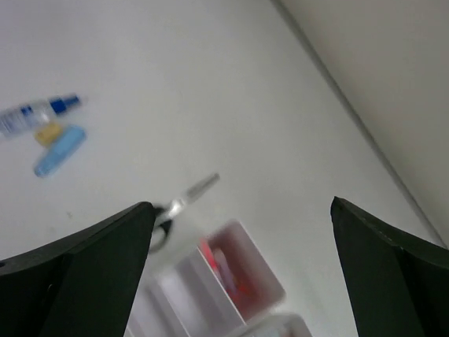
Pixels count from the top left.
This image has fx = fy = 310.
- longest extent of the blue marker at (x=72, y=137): 8.7 centimeters.
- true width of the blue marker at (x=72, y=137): 2.7 centimeters.
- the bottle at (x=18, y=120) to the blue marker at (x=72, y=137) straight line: 6.9 centimeters.
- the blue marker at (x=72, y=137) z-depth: 44.1 centimeters.
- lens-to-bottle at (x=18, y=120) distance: 42.0 centimeters.
